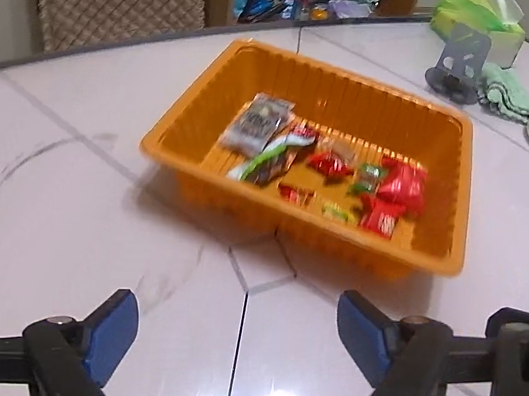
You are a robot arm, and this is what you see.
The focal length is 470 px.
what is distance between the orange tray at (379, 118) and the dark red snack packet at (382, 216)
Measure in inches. Around 5.3 in
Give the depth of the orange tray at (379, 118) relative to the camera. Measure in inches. Around 18.9 in
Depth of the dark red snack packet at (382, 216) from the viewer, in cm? Around 39.2 cm
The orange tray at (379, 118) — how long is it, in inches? Around 10.8 in
